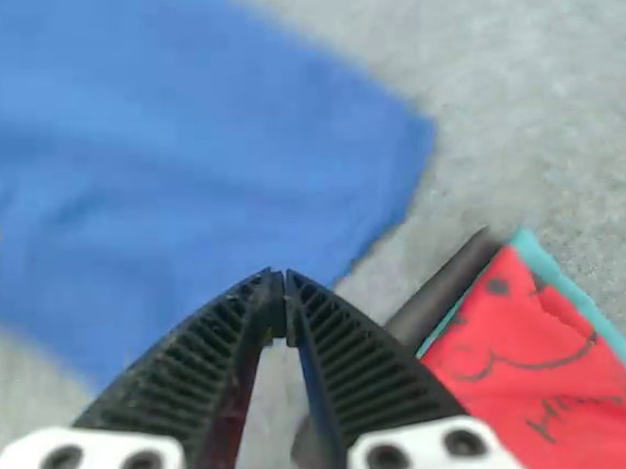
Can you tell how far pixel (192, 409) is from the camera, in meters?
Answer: 0.087 m
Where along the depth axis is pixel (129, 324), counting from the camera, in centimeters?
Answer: 24.6 cm
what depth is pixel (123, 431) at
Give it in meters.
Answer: 0.079 m
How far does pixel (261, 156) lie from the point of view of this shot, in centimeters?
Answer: 23.5 cm
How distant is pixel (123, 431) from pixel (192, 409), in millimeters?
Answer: 12 mm
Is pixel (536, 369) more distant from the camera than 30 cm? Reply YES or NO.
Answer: NO
